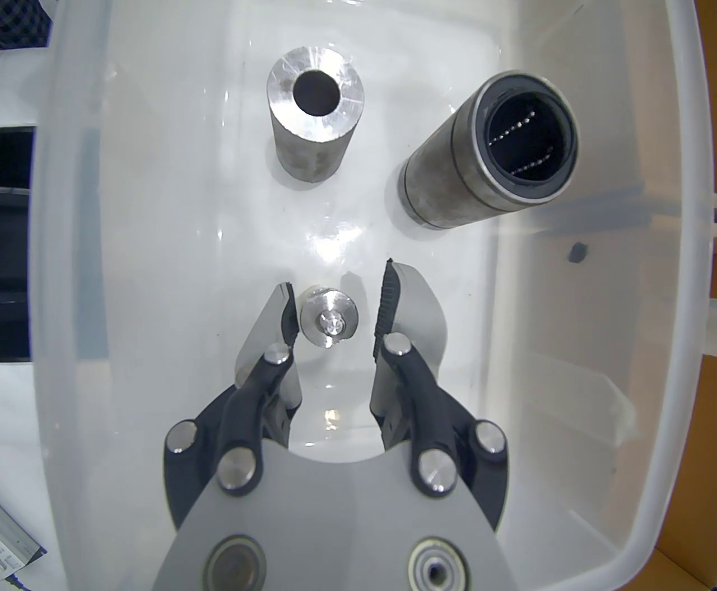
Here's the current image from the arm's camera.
Input: Next: the sleeve at (314, 123) or the bin at (84, 280), which is closer to the camera?
a. the bin
b. the sleeve
Output: b
Input: How far is pixel (454, 170) from where the picture was taken?
a. 17.9 cm
b. 3.5 cm
c. 10.3 cm
d. 6.0 cm
Output: c
Input: closer one? pixel (422, 372) / pixel (513, 50)
a. pixel (513, 50)
b. pixel (422, 372)
Output: b
